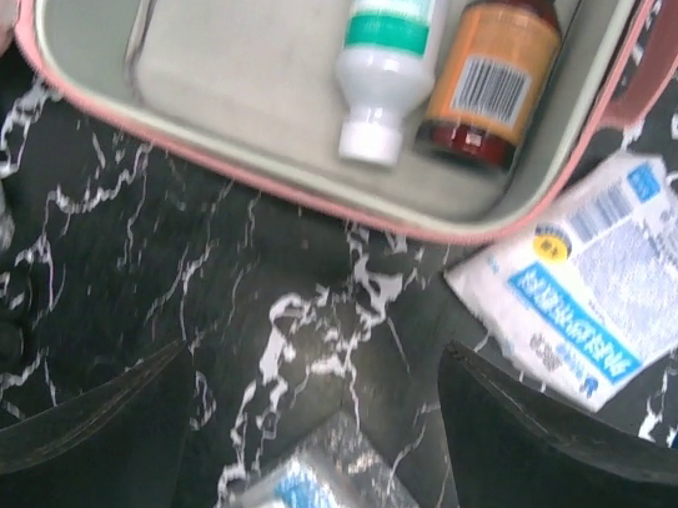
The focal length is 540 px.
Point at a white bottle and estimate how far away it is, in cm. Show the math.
Location: (388, 58)
Opposite edges: (339, 56), (434, 74)
Apparent span = sqrt((434 - 339)^2 + (74 - 56)^2) = 97 px
Real span: about 4.3 cm
Depth = focal length * real span / apparent span = 540 * 4.3 / 97 = 23.9 cm
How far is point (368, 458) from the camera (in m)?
0.297
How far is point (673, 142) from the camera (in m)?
0.263
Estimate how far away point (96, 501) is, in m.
0.085
